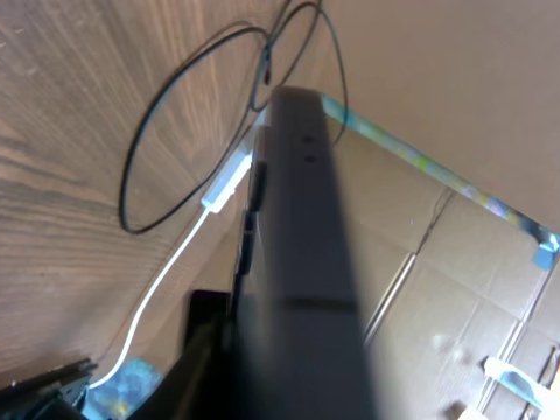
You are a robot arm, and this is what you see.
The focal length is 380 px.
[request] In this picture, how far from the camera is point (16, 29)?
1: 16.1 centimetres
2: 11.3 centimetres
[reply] 1
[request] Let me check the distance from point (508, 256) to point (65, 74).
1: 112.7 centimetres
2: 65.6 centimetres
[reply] 1
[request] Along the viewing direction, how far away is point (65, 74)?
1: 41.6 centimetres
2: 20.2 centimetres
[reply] 2
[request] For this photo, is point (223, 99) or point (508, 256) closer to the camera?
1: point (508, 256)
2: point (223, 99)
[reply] 2
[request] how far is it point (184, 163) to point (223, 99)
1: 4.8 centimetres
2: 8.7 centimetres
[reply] 2
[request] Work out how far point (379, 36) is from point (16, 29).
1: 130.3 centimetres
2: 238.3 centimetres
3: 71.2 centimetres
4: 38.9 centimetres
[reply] 3
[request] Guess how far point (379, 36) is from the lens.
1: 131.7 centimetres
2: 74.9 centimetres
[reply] 2
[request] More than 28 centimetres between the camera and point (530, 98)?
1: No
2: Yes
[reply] 2
